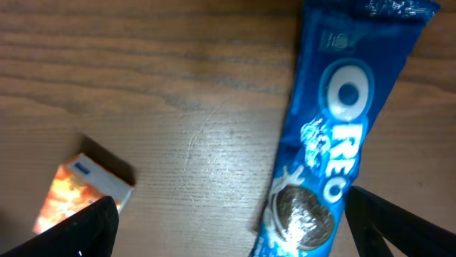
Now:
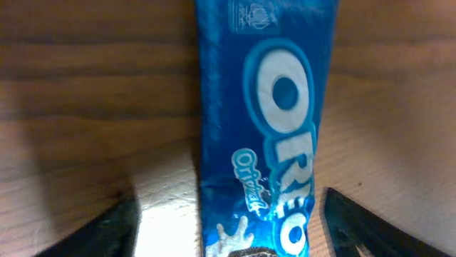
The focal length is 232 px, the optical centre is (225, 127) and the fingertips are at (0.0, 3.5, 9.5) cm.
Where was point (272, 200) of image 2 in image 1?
[323, 162]
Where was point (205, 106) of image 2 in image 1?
[293, 91]
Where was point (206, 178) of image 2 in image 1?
[284, 137]
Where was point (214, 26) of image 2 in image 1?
[310, 44]
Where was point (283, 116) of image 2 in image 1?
[343, 108]
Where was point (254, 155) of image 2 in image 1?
[316, 129]
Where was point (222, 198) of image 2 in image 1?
[290, 151]
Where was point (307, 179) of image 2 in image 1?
[353, 156]
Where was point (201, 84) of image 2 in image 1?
[295, 77]
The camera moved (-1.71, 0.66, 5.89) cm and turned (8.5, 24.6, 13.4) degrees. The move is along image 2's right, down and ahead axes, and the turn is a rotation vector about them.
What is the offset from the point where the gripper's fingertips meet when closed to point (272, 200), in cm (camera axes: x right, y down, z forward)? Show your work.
In image 1: (323, 162)
Lens distortion: small
Without the rotation = (323, 162) rotated by (-8.5, -24.6, -13.4) degrees = (229, 182)
Disparity in x = 229 - 272 = -43 px
Pixels from centre = 229 - 225 = 4 px
Depth = (focal length * move right - pixels from centre * move ahead) / disparity = (232 * (-1.71) - 4 * 5.89) / (-43) = (-396.72 - 23.56) / (-43) = -420.28 / (-43) = 9.8 cm
Right of the camera = (x - centre x) * depth / focal length = (272 - 225) * 9.8 / 232 = 2.0 cm
Down from the camera = (y - centre y) * depth / focal length = (200 - 127) * 9.8 / 232 = 3.1 cm
Offset = (right, down, depth) - fingertips = (2.0, 3.1, 9.8) - (0.0, 3.5, 9.5) = (2.0, -0.4, 0.3) cm
Between the fingers? yes
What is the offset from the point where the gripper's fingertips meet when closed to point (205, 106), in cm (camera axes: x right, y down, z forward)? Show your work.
In image 1: (293, 91)
Lens distortion: small
Without the rotation = (293, 91) rotated by (-8.5, -24.6, -13.4) degrees = (186, 124)
Disparity in x = 186 - 205 = -19 px
Pixels from centre = 186 - 225 = -39 px
Depth = (focal length * move right - pixels from centre * move ahead) / disparity = (232 * (-1.71) - (-39) * 5.89) / (-19) = (-396.72 - (-229.71)) / (-19) = -167.01 / (-19) = 8.8 cm
Right of the camera = (x - centre x) * depth / focal length = (205 - 225) * 8.8 / 232 = -0.8 cm
Down from the camera = (y - centre y) * depth / focal length = (106 - 127) * 8.8 / 232 = -0.8 cm
Offset = (right, down, depth) - fingertips = (-0.8, -0.8, 8.8) - (0.0, 3.5, 9.5) = (-0.8, -4.3, -0.7) cm
Between the fingers? no
